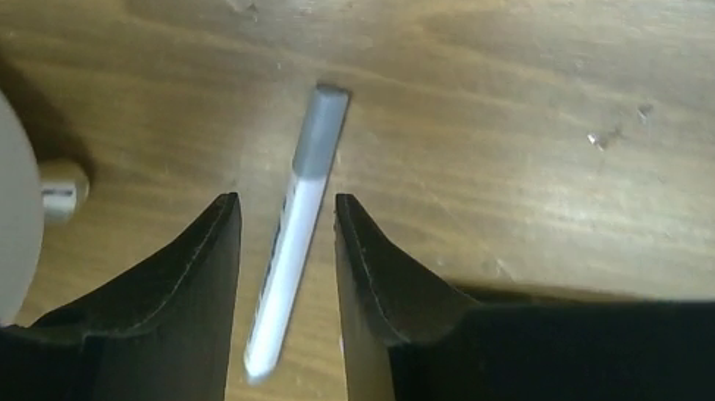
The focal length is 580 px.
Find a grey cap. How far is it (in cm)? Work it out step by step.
Location: (323, 122)
Edge pixels: (308, 177), (333, 87)
Span in pixels = sqrt((333 - 308)^2 + (177 - 87)^2) = 93 px
True span: about 3.2 cm
Depth = focal length * true span / span in pixels = 580 * 3.2 / 93 = 20.0 cm
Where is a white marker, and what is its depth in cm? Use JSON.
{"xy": [313, 159], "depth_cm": 19.4}
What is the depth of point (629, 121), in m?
0.17
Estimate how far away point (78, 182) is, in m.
0.22
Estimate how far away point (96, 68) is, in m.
0.21
